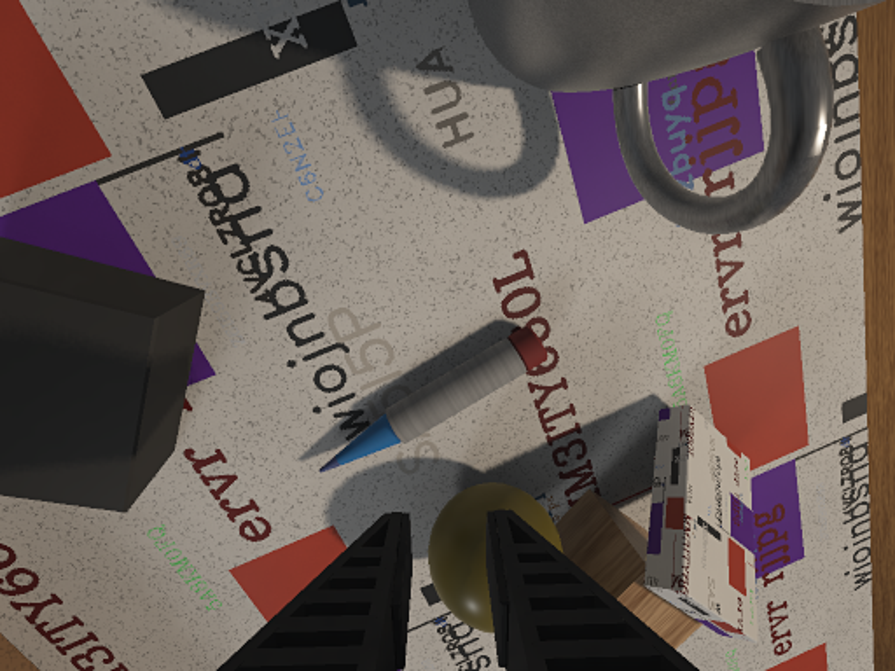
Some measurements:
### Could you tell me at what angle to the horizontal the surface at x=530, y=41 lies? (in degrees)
84

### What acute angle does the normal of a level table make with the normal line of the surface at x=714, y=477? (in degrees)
44

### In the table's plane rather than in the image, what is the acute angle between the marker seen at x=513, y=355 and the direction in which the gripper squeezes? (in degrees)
28

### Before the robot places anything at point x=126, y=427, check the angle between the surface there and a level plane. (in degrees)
1

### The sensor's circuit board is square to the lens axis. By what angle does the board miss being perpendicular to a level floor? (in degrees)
70

